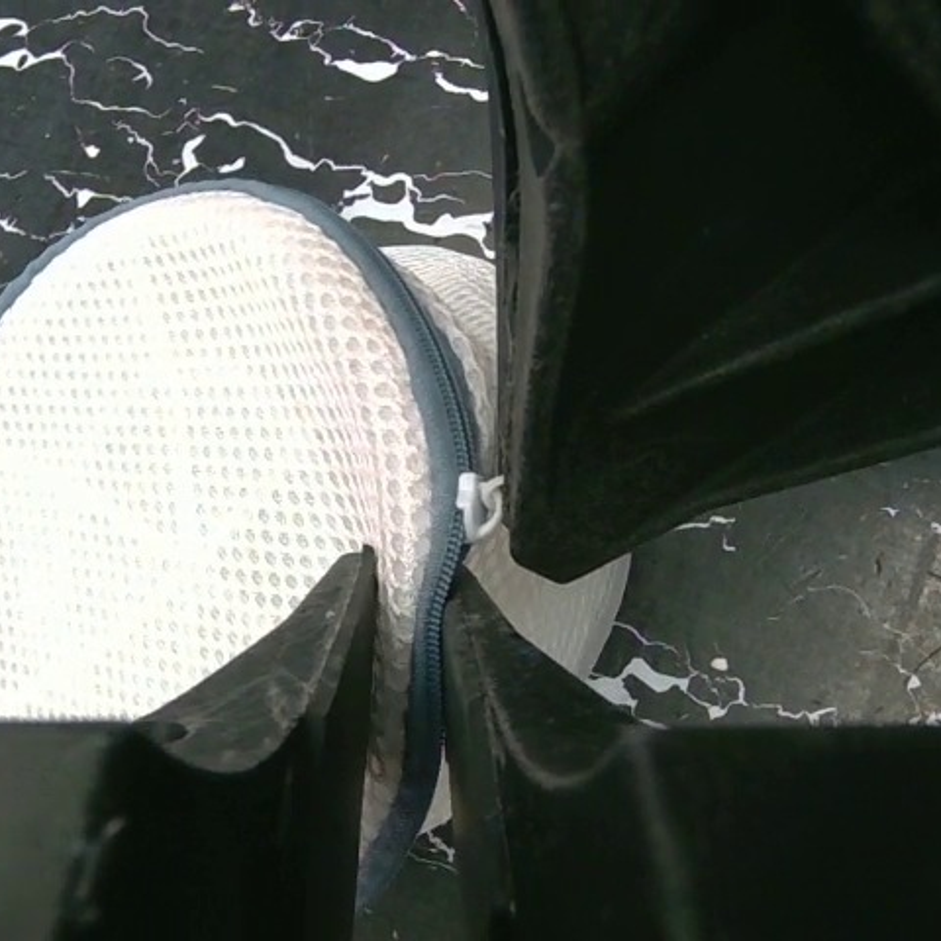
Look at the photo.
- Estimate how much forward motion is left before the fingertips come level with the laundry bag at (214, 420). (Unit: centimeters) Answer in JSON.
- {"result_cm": 3.4}
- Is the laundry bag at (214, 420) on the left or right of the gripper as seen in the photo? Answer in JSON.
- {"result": "left"}
